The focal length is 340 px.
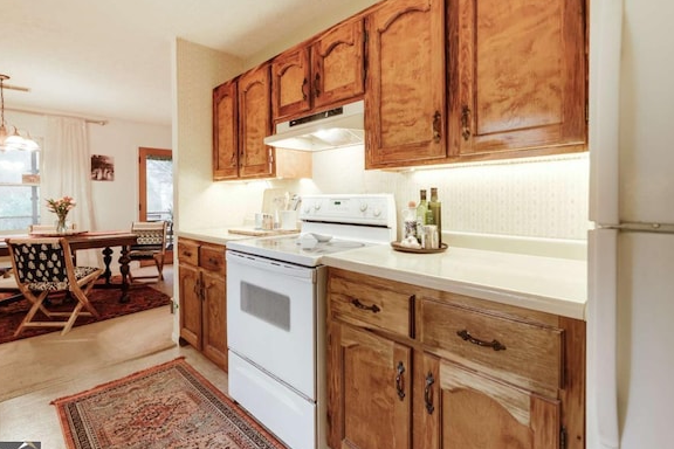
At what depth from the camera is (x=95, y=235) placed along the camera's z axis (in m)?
3.71

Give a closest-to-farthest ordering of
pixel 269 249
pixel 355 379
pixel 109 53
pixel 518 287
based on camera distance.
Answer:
pixel 518 287, pixel 355 379, pixel 269 249, pixel 109 53

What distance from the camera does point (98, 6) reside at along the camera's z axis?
2.17 meters

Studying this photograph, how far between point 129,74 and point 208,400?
319 cm

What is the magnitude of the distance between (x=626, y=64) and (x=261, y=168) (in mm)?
2042

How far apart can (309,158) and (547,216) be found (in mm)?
1561

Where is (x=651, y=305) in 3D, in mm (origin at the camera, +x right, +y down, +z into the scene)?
(570, 147, 618)

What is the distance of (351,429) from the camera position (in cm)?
138

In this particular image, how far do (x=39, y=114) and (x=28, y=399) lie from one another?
4330 millimetres

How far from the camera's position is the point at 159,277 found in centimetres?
470

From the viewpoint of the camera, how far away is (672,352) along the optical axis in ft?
1.98

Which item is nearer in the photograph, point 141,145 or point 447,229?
point 447,229

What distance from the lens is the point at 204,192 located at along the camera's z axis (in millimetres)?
2783

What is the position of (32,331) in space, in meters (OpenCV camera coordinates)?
(-2.63, 0.92, 3.00)

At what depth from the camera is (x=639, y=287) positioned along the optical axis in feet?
2.05

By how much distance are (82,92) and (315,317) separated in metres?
4.30

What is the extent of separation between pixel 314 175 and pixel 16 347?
104 inches

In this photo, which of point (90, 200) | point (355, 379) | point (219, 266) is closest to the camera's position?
point (355, 379)

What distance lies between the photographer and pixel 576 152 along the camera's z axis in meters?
1.12

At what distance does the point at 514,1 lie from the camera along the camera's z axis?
1196mm

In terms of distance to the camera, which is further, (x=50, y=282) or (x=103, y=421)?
(x=50, y=282)

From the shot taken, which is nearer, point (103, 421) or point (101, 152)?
point (103, 421)

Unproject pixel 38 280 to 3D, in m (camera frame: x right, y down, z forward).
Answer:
(-2.55, 0.47, 2.96)
